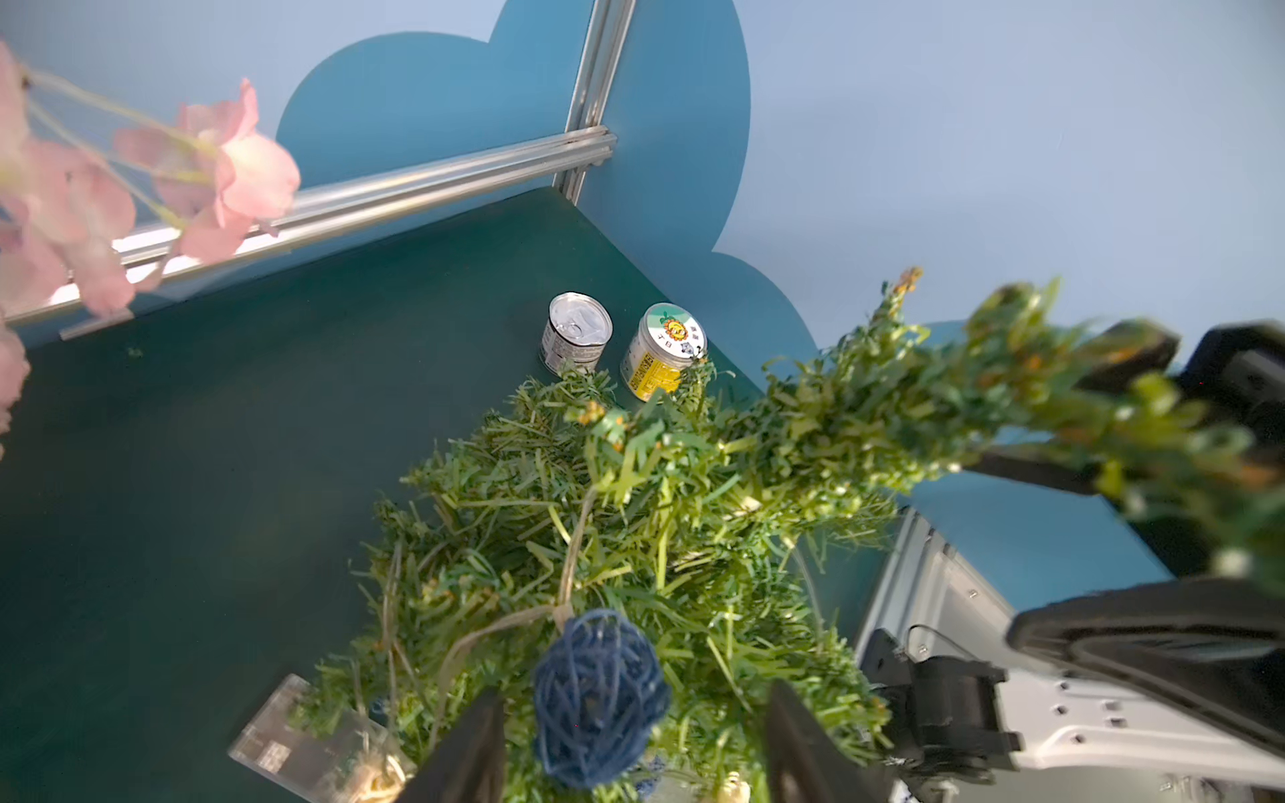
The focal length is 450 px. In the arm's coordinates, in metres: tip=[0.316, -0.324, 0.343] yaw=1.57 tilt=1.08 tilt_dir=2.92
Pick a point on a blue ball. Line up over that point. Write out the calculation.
Blue ball: pixel (597, 696)
Where the gripper would land: (635, 686)
Gap right in the picture ≈ -0.009 m
Gap up in the picture ≈ -0.002 m
Picture right, in the arm's axes = (cos(yaw), sin(yaw)) = (cos(1.57), sin(1.57)) = (0.001, 1.000)
Picture up, in the arm's axes = (-sin(yaw), cos(yaw)) = (-1.000, 0.001)
Move = gap right · picture right + gap up · picture up = -0.009 · (0.001, 1.000) + (-0.002) · (-1.000, 0.001) = (0.002, -0.009) m
Goal = tip + move = (0.316, -0.324) + (0.002, -0.009) = (0.318, -0.333) m
Distance to move = √(0.002² + (-0.009)²) = 0.009 m
Already lined up (within 0.02 m)? 0.009 < 0.02, so yes
